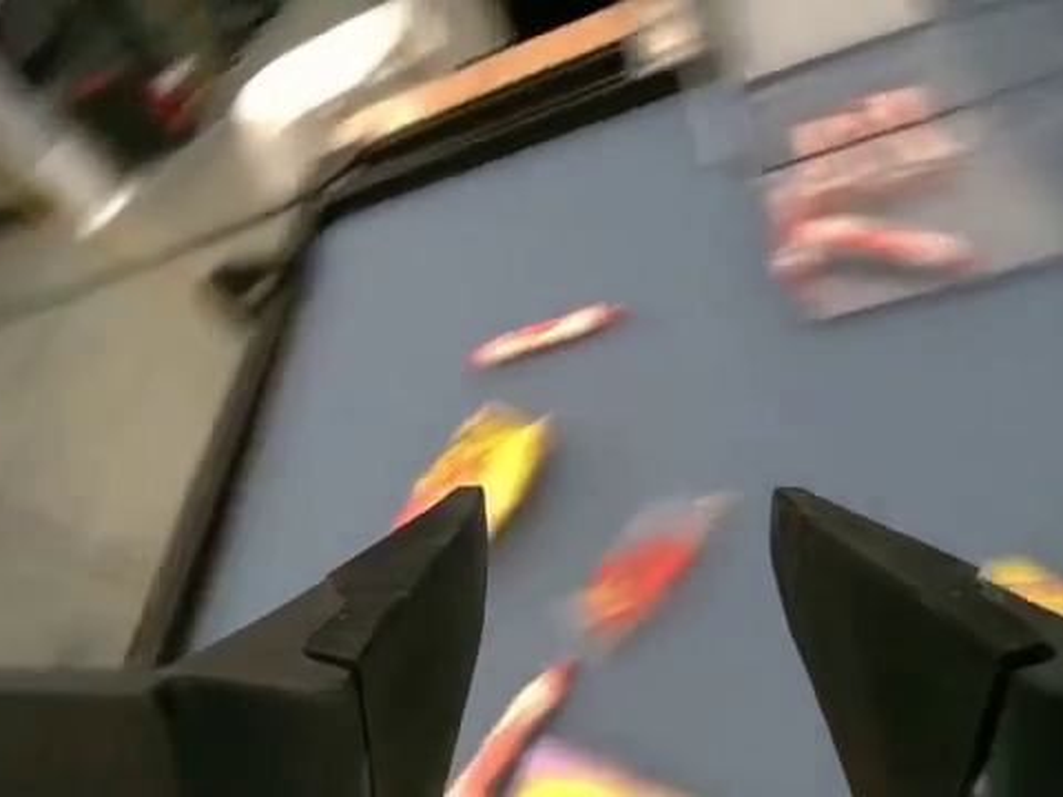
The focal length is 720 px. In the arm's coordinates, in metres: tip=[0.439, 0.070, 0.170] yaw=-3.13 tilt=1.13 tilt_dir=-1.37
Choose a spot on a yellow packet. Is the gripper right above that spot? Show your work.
Yellow packet: at (490, 457)
Where the gripper would land: below the image
Gap right in the image ≈ -0.111 m
Gap up in the image ≈ 0.152 m
Image right, in the arm's axes = (cos(yaw), sin(yaw)) = (cos(-3.13), sin(-3.13)) = (-1.000, -0.012)
Image up, in the arm's axes = (-sin(yaw), cos(yaw)) = (0.012, -1.000)
Move = gap right × image right + gap up × image up = -0.111 × (-1.000, -0.012) + 0.152 × (0.012, -1.000) = (0.113, -0.151) m
New position = tip + move = (0.439, 0.070) + (0.113, -0.151) = (0.552, -0.081) m
Distance to move = √(0.113² + (-0.151)²) = 0.189 m
Lined up (within 0.02 m)? 0.189 ≥ 0.02, so no
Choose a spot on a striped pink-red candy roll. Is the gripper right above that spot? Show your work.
Striped pink-red candy roll: at (559, 330)
Where the gripper would land: below the image
Gap right in the image ≈ -0.080 m
Gap up in the image ≈ 0.235 m
Image right, in the arm's axes = (cos(yaw), sin(yaw)) = (cos(-3.13), sin(-3.13)) = (-1.000, -0.012)
Image up, in the arm's axes = (-sin(yaw), cos(yaw)) = (0.012, -1.000)
Move = gap right × image right + gap up × image up = -0.080 × (-1.000, -0.012) + 0.235 × (0.012, -1.000) = (0.083, -0.234) m
New position = tip + move = (0.439, 0.070) + (0.083, -0.234) = (0.522, -0.164) m
Distance to move = √(0.083² + (-0.234)²) = 0.248 m
Lined up (within 0.02 m)? 0.248 ≥ 0.02, so no
